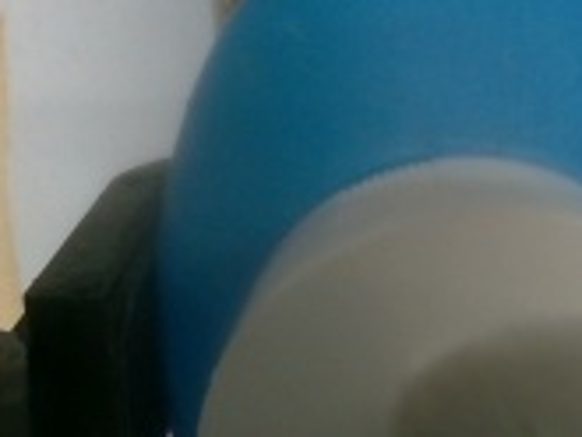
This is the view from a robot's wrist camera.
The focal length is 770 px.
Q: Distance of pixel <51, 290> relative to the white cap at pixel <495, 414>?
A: 45 mm
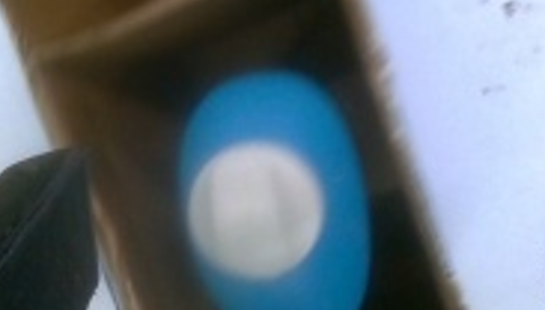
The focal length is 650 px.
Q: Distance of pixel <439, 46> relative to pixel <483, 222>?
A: 94 mm
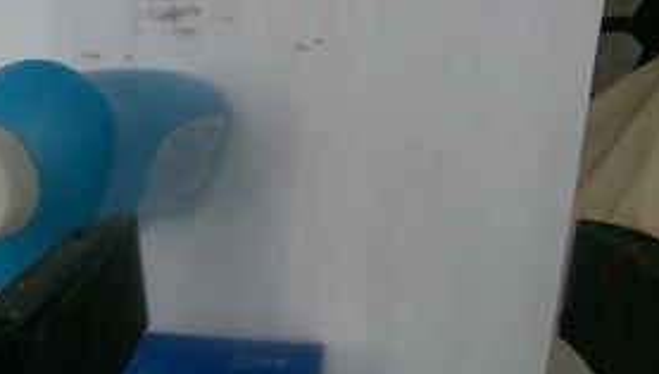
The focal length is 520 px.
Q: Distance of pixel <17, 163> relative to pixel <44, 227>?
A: 22 mm
